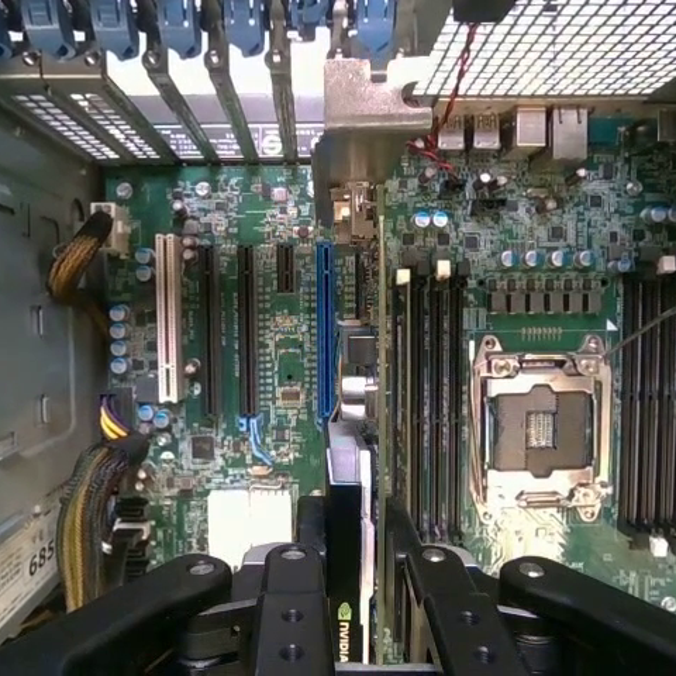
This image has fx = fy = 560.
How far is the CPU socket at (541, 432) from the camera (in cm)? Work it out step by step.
Actual size ≈ 8.2 cm
Edge pixels: (541, 354), (541, 506)
Size in the image = 506 − 354 = 152 px
Distance = focal length × actual size ÷ size in the image = 560 × 8.2 ÷ 152 = 30.2 cm
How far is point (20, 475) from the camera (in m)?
0.221
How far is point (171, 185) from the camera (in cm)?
29.0
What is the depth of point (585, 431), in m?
0.299
